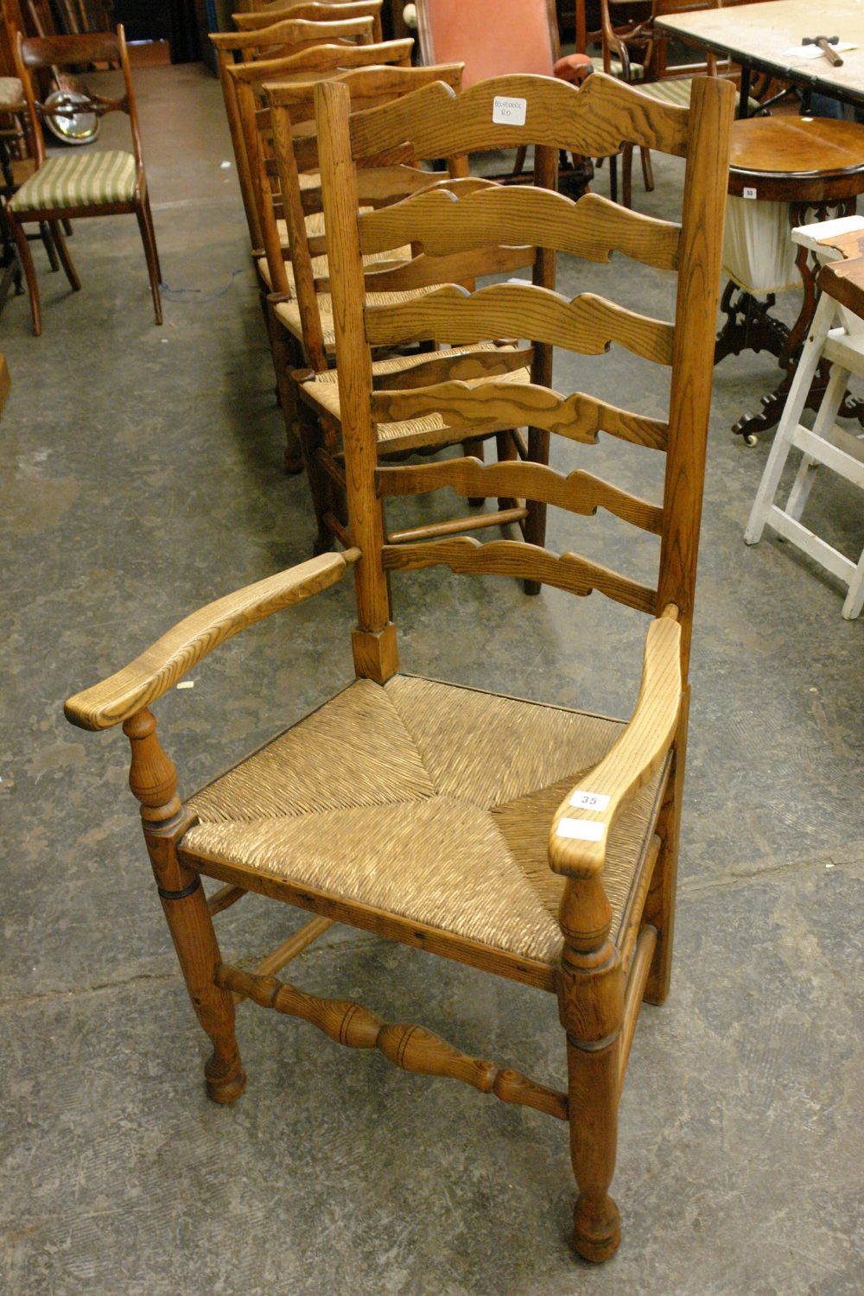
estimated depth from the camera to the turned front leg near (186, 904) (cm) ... 200.5
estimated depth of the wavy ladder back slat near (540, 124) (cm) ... 192.0
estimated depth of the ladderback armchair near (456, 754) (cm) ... 210.1
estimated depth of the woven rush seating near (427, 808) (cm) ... 201.6
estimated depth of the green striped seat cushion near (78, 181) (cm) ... 484.0
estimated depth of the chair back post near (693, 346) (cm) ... 187.1
